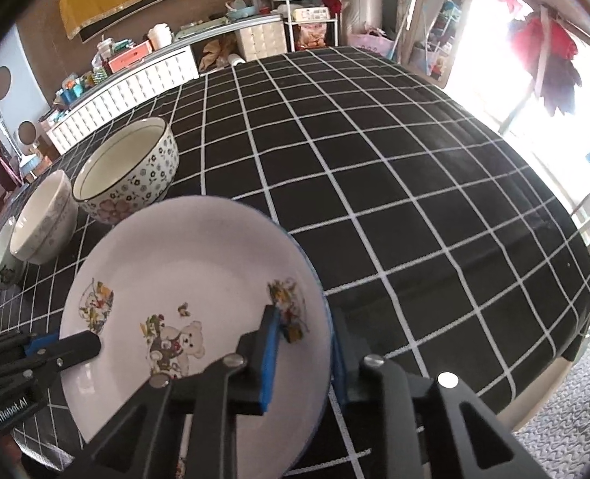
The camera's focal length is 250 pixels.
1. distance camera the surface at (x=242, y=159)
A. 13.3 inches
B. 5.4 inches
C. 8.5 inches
C
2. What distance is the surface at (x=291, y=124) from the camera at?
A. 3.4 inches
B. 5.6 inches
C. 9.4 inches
C
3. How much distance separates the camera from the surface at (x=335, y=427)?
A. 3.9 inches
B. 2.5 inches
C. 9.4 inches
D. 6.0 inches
A
